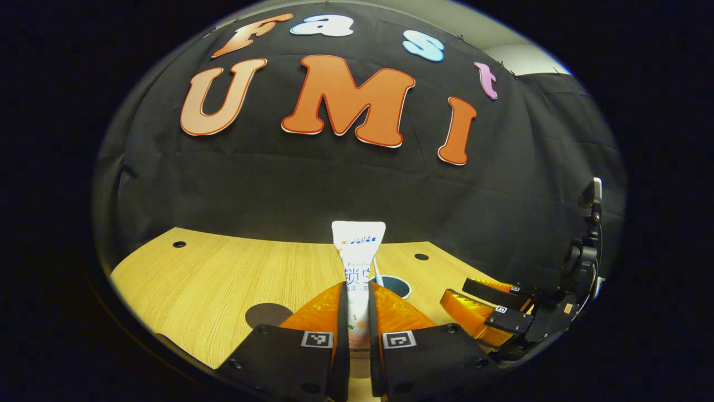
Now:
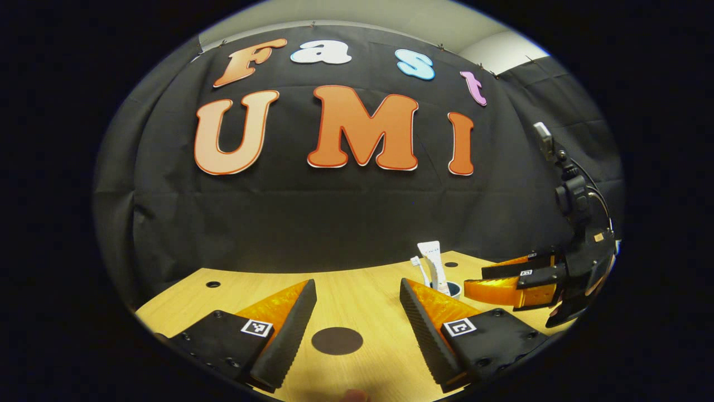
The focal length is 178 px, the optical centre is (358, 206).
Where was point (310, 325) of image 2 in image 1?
[251, 297]
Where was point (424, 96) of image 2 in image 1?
[425, 76]
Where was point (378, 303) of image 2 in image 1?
[327, 285]
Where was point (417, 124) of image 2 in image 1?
[410, 101]
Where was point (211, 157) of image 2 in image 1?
[193, 119]
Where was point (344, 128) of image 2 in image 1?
[325, 96]
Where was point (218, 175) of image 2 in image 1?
[197, 135]
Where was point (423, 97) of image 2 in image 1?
[423, 76]
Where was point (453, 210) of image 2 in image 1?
[435, 199]
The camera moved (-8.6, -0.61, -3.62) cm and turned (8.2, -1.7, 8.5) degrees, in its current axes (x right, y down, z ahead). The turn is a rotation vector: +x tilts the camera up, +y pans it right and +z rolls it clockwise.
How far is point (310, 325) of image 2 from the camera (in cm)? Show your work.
Same point in image 1: (251, 297)
Lens distortion: too large to triangulate
Depth ≈ 30.8 cm
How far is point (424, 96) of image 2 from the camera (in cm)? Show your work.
Same point in image 1: (425, 76)
Lens distortion: too large to triangulate
Depth ≈ 57.9 cm
